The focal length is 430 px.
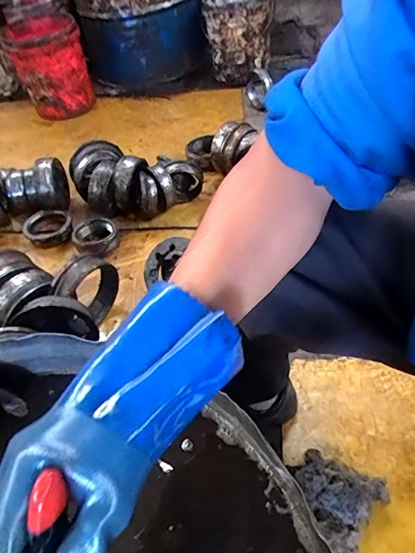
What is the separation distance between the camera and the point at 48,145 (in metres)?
2.018

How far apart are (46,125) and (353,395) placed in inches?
77.69

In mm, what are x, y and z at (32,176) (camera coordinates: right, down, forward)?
(-578, -330, 1438)

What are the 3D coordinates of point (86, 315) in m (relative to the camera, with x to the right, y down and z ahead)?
(-0.262, 0.085, 0.943)

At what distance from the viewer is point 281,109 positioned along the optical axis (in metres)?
0.344

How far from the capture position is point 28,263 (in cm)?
103.9

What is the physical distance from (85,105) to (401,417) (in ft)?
6.810

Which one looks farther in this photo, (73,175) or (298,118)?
(73,175)

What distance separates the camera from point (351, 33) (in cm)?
28.8

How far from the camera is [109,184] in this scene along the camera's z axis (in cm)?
131.7

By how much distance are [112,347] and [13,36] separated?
234.6 centimetres

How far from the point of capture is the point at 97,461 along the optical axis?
0.855 feet

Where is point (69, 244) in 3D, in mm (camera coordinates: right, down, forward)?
(-433, -101, 1363)

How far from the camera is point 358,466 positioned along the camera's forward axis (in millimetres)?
762

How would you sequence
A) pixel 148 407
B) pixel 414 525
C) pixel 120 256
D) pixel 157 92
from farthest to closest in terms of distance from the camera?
pixel 157 92 > pixel 120 256 > pixel 414 525 > pixel 148 407

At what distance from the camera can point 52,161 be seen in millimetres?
1418

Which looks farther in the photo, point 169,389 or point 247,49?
point 247,49

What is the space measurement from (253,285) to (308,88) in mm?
162

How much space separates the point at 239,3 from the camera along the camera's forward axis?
1893mm

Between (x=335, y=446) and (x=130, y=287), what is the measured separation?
66.1cm

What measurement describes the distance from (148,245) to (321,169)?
3.298ft

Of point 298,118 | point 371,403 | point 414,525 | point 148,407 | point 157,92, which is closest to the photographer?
point 148,407

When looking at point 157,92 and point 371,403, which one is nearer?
point 371,403
